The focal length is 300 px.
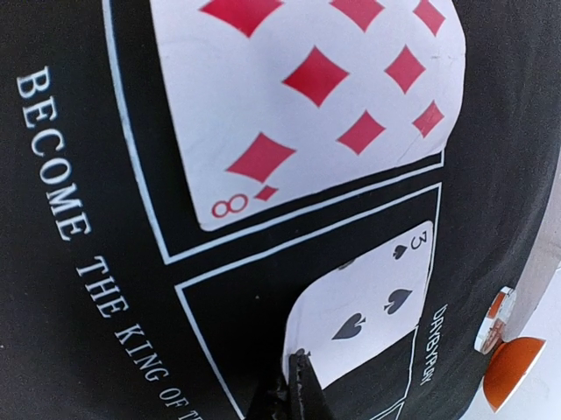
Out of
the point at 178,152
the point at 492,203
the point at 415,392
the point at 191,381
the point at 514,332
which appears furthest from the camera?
the point at 514,332

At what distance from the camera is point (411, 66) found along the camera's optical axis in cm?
6.6

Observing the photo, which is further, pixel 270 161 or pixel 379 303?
pixel 379 303

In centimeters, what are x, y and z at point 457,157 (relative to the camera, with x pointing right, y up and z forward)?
(6.5, 1.9, 9.8)

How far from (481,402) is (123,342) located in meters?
0.575

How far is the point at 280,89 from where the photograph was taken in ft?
0.182

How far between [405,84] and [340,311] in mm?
72

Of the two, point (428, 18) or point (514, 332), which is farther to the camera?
point (514, 332)

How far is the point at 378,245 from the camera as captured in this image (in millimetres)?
92

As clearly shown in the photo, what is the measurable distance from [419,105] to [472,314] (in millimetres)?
164

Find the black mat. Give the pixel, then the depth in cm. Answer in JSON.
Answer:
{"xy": [44, 350], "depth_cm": 5.3}

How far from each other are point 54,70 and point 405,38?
7.8cm

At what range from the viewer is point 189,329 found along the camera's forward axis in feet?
0.233

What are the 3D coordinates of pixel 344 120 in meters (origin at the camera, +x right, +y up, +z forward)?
(0.014, 0.020, 0.065)

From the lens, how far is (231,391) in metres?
0.085

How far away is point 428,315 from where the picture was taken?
130 millimetres

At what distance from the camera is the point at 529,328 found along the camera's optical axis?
1.359 feet

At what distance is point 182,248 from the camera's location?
63 mm
